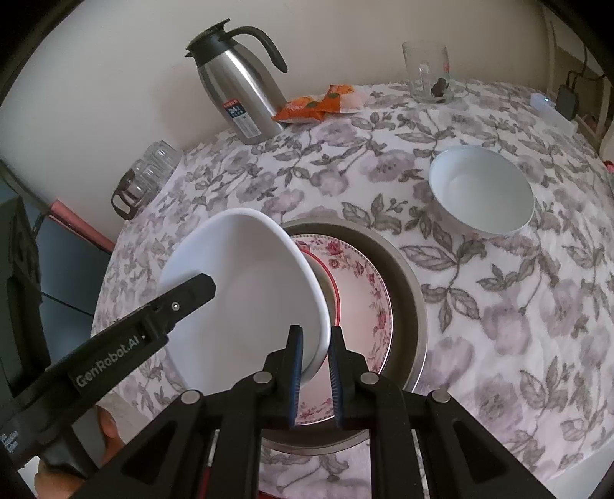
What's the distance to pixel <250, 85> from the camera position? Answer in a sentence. Relative to the camera, pixel <250, 85> sits at a depth of 32 cm.
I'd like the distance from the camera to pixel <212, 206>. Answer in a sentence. Pixel <212, 206> sits 39 cm from the camera.
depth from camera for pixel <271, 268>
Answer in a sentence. Pixel <271, 268> is at a depth of 14 cm.
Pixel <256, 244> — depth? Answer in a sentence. The depth of pixel <256, 244> is 13 cm.
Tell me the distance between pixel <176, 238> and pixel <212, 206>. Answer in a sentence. Going straight from pixel <176, 238> to pixel <212, 206> covers 10 cm.
